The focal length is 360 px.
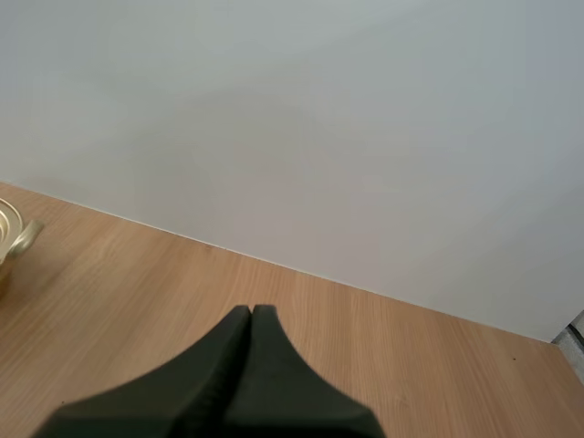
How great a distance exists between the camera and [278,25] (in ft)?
1.169

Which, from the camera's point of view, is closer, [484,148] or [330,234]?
[484,148]

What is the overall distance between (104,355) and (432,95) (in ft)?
1.385

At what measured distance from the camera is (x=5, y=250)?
31.8cm

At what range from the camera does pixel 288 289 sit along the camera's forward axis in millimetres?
480

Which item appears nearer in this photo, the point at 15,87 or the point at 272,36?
the point at 272,36

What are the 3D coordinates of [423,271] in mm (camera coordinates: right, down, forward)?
(181, 68, 492)

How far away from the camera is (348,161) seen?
1.384ft

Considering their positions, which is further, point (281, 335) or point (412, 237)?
point (412, 237)

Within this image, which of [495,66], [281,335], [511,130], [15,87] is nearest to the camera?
[281,335]

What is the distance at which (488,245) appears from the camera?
1.502ft

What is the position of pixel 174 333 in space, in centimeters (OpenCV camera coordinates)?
(-12.8, 11.9, 37.7)

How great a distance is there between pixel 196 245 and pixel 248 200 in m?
0.107

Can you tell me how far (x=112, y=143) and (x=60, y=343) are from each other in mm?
246

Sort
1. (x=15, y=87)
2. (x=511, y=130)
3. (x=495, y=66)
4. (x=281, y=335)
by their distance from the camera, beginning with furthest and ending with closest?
1. (x=15, y=87)
2. (x=511, y=130)
3. (x=495, y=66)
4. (x=281, y=335)

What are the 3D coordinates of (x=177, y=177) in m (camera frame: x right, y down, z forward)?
(-0.153, -0.059, 0.464)

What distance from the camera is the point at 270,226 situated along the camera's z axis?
0.485 m

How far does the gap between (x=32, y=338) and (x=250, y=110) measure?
1.045 ft

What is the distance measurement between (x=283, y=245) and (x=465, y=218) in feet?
0.790

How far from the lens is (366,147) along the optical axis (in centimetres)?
41.1

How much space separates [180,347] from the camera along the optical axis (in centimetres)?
36.5

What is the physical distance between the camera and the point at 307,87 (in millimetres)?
384

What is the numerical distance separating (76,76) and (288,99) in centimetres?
25.2
